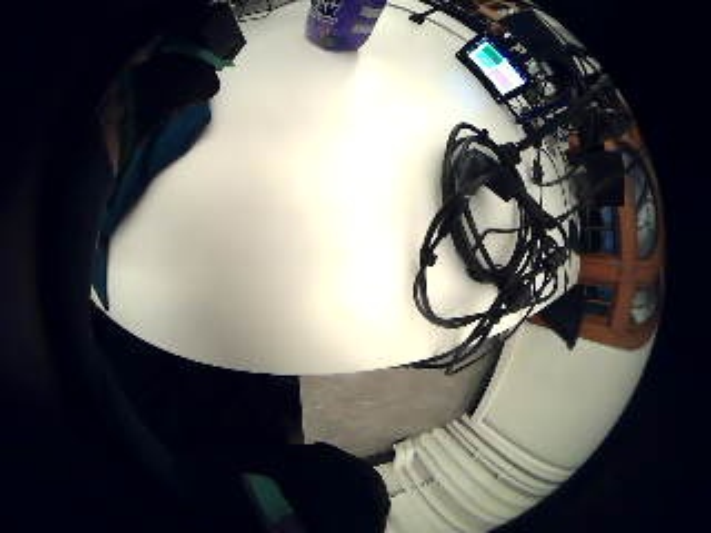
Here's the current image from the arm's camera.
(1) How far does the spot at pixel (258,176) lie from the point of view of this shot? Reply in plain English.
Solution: The spot at pixel (258,176) sits 3.5 inches from the camera.
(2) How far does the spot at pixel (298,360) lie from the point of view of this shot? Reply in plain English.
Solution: The spot at pixel (298,360) sits 3.8 inches from the camera.
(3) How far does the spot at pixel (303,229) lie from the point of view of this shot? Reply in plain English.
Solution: The spot at pixel (303,229) sits 3.9 inches from the camera.
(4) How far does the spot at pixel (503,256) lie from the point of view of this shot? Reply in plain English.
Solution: The spot at pixel (503,256) sits 6.0 inches from the camera.
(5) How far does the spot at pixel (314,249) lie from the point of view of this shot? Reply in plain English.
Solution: The spot at pixel (314,249) sits 3.9 inches from the camera.
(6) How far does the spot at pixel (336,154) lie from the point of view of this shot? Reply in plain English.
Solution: The spot at pixel (336,154) sits 4.0 inches from the camera.
